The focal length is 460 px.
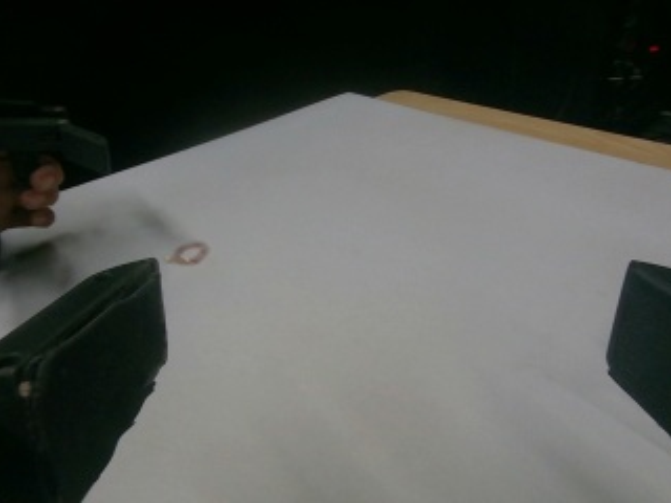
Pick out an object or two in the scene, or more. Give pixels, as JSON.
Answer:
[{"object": "ring", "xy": [189, 252]}]

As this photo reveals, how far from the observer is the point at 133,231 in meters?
0.394

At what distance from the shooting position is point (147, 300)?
0.079 metres

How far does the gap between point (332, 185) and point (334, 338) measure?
7.72 inches

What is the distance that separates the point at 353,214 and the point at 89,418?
0.316m

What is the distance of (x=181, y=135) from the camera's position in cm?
65.0

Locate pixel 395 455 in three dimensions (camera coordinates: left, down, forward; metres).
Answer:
(-0.026, 0.089, 0.197)

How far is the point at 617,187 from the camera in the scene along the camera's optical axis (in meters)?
0.352

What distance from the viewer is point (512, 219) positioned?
1.103ft

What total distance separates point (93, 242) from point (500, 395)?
339 mm

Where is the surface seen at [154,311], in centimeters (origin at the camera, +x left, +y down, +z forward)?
(3.2, 1.1, 8.1)

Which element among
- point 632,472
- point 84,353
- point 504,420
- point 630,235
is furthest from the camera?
point 630,235

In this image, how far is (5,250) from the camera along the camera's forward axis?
0.389 m

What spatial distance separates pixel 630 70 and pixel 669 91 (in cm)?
14.7

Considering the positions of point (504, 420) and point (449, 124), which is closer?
point (504, 420)

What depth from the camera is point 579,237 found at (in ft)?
1.004

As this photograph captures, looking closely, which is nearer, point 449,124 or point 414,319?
point 414,319

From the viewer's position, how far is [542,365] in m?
0.224
